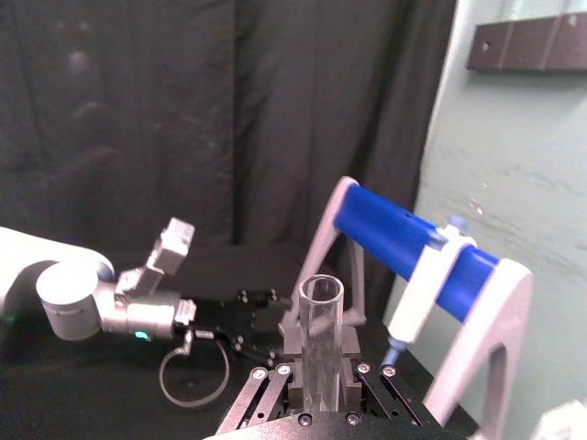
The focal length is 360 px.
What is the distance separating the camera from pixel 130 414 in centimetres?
44.4

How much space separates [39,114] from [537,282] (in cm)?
103.5

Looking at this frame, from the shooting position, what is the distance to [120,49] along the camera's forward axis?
693 mm

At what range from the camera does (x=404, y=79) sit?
0.871m

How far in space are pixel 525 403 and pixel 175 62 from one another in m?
1.019

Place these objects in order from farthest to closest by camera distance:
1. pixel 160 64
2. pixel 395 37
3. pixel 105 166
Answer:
pixel 395 37 > pixel 105 166 > pixel 160 64

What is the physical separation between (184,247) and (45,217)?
0.617m

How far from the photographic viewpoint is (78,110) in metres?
0.716

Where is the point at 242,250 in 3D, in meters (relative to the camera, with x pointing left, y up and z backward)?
(0.128, -0.076, -0.921)

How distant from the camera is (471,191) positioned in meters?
0.837

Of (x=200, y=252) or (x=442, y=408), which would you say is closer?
(x=442, y=408)

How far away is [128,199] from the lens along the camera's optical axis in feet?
2.690

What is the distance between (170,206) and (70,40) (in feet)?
1.237

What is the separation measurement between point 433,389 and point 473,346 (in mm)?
67

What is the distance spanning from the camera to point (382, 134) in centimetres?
92.3

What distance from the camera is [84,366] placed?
505 mm

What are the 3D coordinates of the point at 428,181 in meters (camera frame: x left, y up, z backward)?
(-0.363, 0.104, -0.963)

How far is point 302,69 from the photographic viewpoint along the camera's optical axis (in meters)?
0.812

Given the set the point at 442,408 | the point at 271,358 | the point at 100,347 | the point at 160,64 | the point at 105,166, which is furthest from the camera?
the point at 105,166

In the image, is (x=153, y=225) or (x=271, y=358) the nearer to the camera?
(x=271, y=358)

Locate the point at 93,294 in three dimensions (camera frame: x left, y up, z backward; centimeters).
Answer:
(22.7, -8.4, -40.8)

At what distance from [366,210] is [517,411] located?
0.639 m

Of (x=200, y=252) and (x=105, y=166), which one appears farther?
(x=200, y=252)
